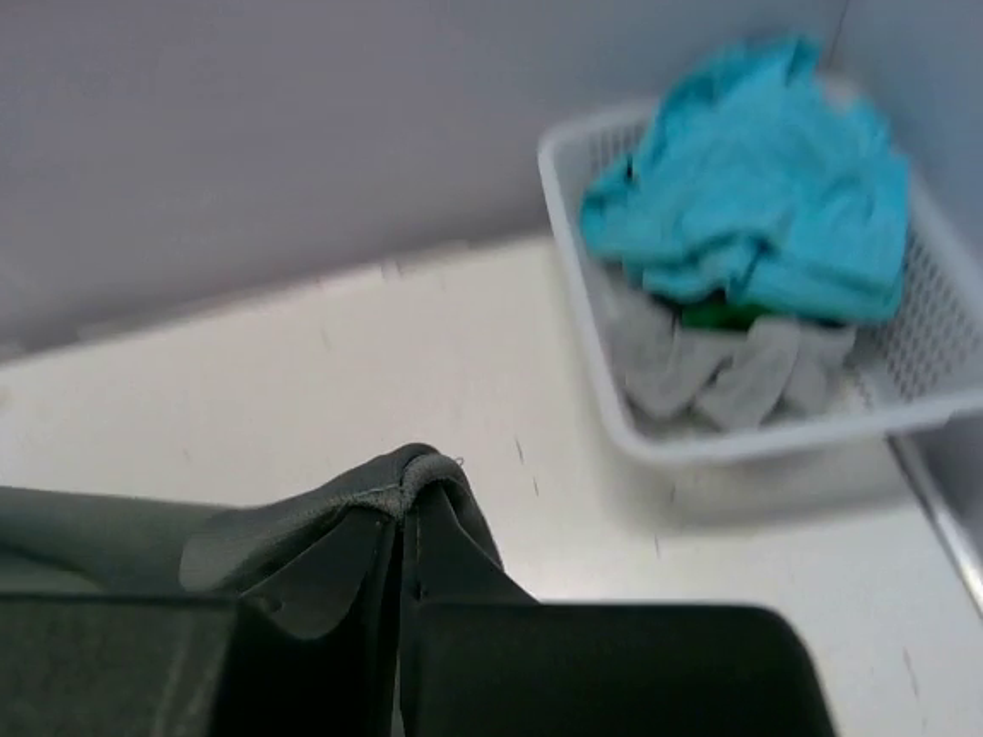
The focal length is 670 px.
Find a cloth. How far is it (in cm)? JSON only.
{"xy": [761, 194], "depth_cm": 49.5}
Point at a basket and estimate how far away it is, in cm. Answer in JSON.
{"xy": [912, 375], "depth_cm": 49.2}
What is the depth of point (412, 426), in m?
0.60
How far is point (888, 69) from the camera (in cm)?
50.1
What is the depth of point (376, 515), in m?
0.11
